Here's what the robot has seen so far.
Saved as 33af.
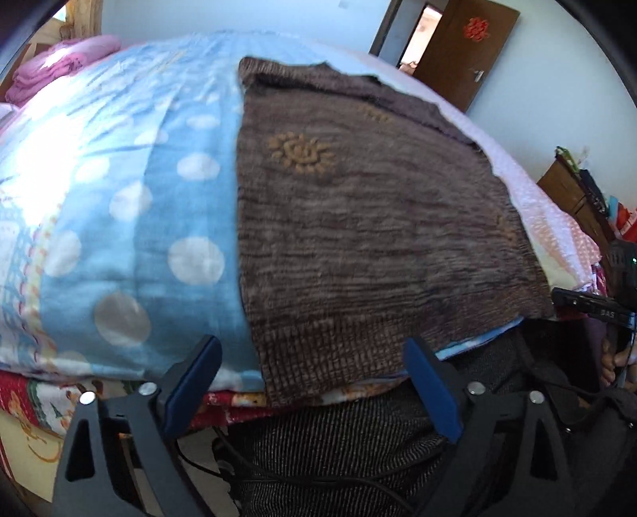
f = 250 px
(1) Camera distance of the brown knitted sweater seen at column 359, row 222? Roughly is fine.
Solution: Approximately 17 centimeters
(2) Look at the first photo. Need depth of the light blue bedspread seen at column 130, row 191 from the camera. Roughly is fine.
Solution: Approximately 12 centimeters
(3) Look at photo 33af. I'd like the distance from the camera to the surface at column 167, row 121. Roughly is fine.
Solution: Approximately 16 centimeters
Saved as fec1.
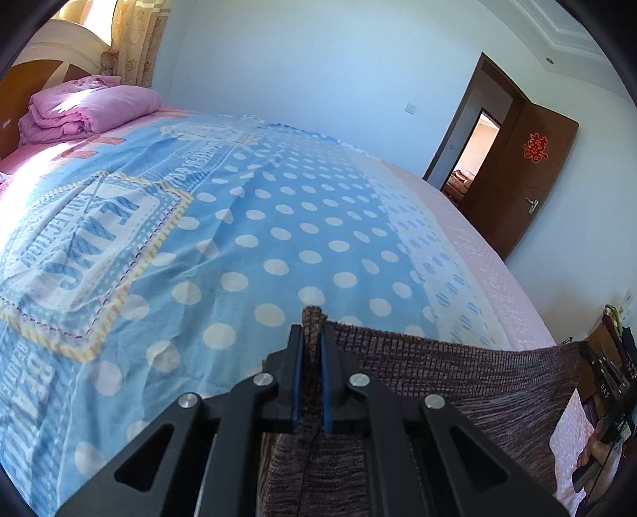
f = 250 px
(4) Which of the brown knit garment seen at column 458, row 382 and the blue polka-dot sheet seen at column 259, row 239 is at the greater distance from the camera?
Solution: The blue polka-dot sheet
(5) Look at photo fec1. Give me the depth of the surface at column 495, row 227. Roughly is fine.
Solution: Approximately 198 centimeters
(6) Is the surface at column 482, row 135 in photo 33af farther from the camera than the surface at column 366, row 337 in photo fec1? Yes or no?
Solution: Yes
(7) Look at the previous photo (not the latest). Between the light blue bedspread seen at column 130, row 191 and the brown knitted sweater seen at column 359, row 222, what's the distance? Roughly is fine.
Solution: Approximately 16 centimeters
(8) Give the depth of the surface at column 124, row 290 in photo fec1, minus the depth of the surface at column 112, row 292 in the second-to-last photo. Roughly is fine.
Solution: 10 centimeters
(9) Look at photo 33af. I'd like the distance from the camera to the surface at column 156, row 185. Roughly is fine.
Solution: Approximately 13 centimeters
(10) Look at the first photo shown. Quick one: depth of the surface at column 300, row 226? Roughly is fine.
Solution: Approximately 15 centimeters
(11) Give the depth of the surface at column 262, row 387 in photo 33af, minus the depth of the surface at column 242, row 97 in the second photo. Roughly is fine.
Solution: -144 centimeters
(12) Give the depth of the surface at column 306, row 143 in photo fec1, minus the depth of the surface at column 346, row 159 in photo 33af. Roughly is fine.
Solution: 67 centimeters
